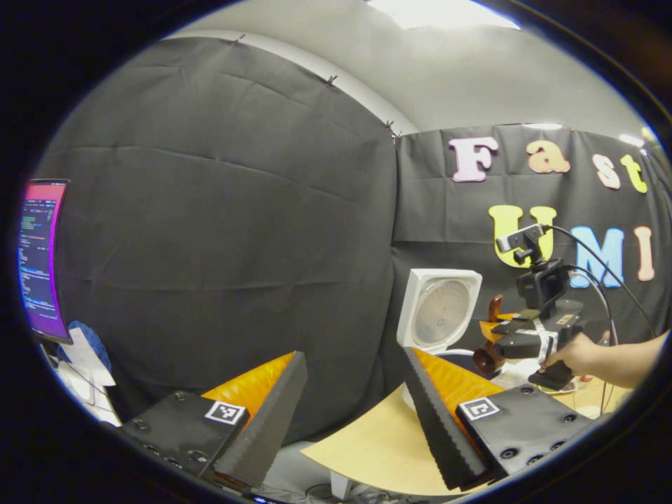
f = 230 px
Prompt: So is pixel 447,227 further from the camera than 2000 mm, would you say? (yes/no)
Response: No

Prompt: What distance separates the open cooker at 439,309 from the camera? I need it in mm. Reply in plain English.
Response: The camera sees the open cooker at 439,309 at a depth of 547 mm.

Prompt: Please identify which of pixel 327,205 and pixel 171,327 is nearest the camera. Reply in plain English.
Response: Of the two, pixel 327,205 and pixel 171,327, the one nearest the camera is pixel 171,327.

Prompt: Range to pixel 466,213? I need it in mm. Reply in plain English.
Response: From the lens, pixel 466,213 is about 995 mm away.

Prompt: Distance from pixel 331,164 to the open cooker at 439,309? I need it in mm. Reply in plain English.
Response: The Euclidean distance from the open cooker at 439,309 to pixel 331,164 measures 777 mm.

Prompt: Between pixel 208,216 and pixel 331,164, what's closest to the camera? Reply in plain English.
Response: From the camera's viewpoint, the closer of pixel 208,216 and pixel 331,164 is pixel 208,216.

Prompt: Compute the norm of the vector from pixel 466,213 to pixel 171,327. I need it in mm. Reply in plain English.
Response: A straight line from pixel 466,213 to pixel 171,327 would be 1325 mm long.

